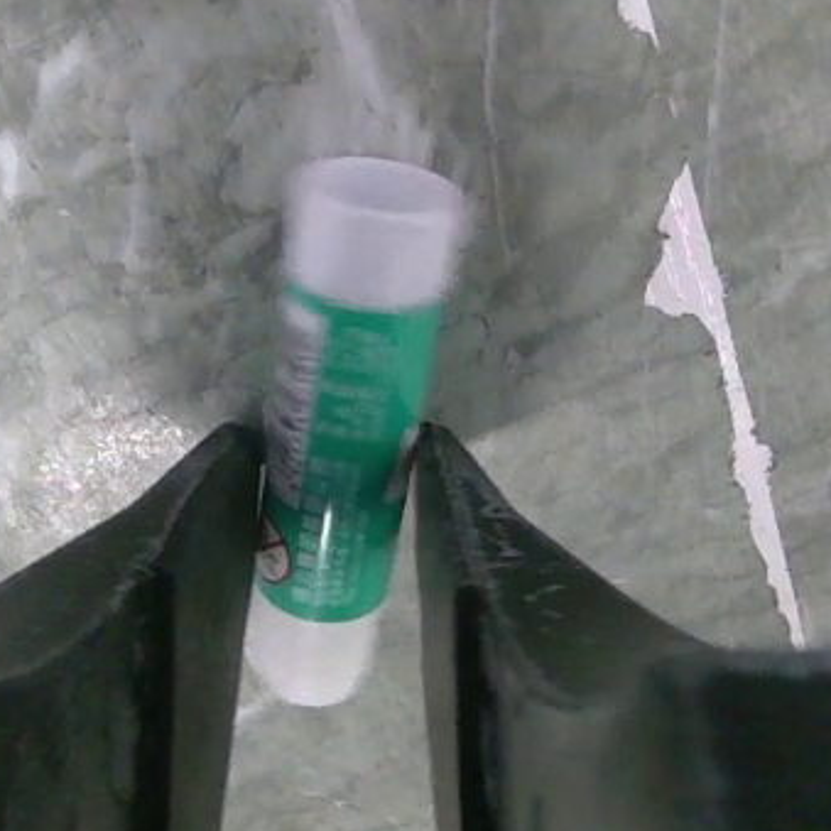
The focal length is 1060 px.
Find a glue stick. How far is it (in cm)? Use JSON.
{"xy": [376, 214], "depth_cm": 11.9}
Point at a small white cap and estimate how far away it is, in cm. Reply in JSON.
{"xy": [312, 658], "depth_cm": 15.2}
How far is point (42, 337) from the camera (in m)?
0.143
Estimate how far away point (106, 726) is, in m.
0.066
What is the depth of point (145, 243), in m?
0.137
